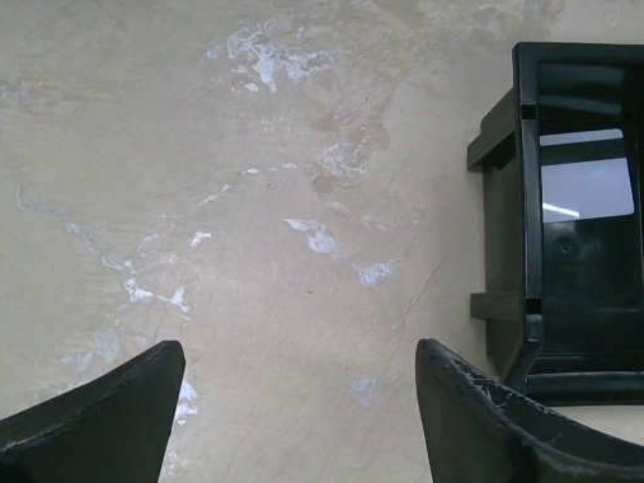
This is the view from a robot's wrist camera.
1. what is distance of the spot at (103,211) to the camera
Somewhere near 29.9 centimetres.
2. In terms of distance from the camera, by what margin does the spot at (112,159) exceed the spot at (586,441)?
My estimate is 23.2 centimetres.
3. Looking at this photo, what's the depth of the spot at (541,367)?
It's roughly 28.5 centimetres from the lens.
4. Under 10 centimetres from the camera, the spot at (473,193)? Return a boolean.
False
